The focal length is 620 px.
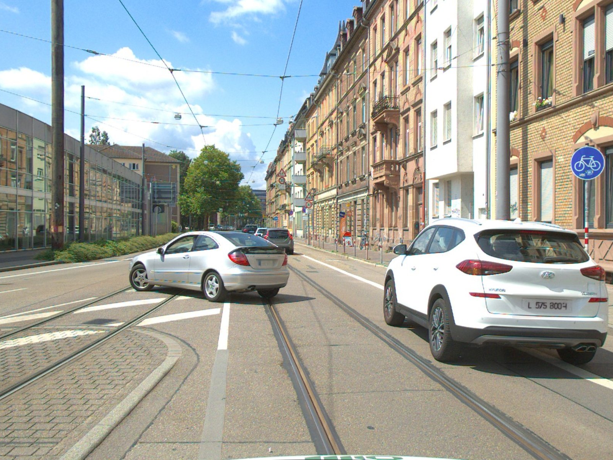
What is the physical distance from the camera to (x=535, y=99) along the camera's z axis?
18.3m

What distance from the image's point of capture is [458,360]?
682 centimetres

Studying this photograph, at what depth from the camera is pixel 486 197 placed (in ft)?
70.9

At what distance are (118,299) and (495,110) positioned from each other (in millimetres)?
14332

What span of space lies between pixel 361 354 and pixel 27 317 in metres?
6.16

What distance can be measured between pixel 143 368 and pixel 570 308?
14.8ft

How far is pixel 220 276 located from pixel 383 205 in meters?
26.7

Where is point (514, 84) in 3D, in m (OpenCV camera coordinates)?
(6.95, -4.64, 20.47)

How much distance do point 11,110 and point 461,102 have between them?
896 inches

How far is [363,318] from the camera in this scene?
1053 centimetres

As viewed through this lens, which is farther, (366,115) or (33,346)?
(366,115)

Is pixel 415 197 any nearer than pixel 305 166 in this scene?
Yes

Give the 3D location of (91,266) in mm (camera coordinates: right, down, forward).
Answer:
(-8417, 1359, 24441)

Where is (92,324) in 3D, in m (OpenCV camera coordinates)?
(-3.32, 1.40, 9.69)

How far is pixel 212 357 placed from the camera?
24.2 feet

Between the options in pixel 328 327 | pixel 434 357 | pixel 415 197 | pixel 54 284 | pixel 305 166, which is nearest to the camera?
pixel 434 357

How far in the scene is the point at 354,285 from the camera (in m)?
16.6

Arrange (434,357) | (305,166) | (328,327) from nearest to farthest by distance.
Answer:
(434,357), (328,327), (305,166)

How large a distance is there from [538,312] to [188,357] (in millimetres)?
3927

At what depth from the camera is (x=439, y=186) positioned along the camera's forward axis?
26.9 m

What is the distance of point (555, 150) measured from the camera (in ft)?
56.2

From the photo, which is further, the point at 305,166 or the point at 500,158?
the point at 305,166

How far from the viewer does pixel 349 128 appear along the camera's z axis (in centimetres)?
4860
